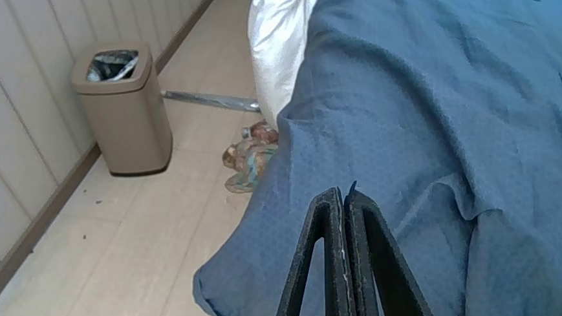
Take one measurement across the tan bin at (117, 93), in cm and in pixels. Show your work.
True size ≈ 34.0 cm
Edges: (105, 43), (138, 175)
Apparent size = √((138 - 105)² + (175 - 43)²) = 136 px
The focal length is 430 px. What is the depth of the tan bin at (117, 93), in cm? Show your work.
Distance from the camera = focal length · true size / apparent size = 430 · 34.0 / 136 = 107.5 cm
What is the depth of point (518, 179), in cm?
34.7
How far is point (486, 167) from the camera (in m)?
0.34
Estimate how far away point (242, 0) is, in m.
1.85
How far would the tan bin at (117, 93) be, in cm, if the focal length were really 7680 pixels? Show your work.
Distance from the camera = focal length · true size / apparent size = 7680 · 34.0 / 136 = 1920.0 cm
